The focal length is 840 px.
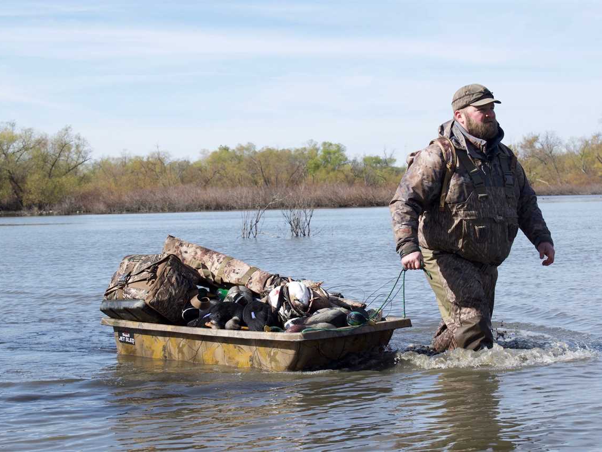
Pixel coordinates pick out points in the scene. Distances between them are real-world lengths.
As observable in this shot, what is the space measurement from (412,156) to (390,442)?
99.3 inches

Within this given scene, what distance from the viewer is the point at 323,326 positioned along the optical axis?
288 inches

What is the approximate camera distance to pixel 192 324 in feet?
26.7

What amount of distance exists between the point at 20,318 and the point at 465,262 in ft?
25.3

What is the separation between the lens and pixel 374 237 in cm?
2703

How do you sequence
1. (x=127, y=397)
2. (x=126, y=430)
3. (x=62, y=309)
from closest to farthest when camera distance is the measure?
(x=126, y=430) → (x=127, y=397) → (x=62, y=309)

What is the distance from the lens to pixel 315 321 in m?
7.40

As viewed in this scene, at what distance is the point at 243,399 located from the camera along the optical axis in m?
6.80

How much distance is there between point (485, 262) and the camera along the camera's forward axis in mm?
6883

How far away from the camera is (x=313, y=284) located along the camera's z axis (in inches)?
322

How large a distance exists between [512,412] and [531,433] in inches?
20.6

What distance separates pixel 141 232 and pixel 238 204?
68.1ft

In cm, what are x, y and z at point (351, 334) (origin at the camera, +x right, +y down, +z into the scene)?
(44, 94, 730)

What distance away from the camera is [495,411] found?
6.06 meters

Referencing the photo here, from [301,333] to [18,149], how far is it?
71.1 metres

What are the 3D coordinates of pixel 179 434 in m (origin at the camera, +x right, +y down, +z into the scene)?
(-0.84, 1.45, 5.85)

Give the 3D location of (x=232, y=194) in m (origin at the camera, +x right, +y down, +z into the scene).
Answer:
(-4.64, -2.14, 56.82)

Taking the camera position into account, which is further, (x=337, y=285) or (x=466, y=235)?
(x=337, y=285)

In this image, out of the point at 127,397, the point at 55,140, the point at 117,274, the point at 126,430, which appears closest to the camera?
the point at 126,430

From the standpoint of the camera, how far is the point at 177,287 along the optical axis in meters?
8.13

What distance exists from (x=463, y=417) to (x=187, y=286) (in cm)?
327

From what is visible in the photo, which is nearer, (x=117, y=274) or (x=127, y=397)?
(x=127, y=397)

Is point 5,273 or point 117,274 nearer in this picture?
point 117,274
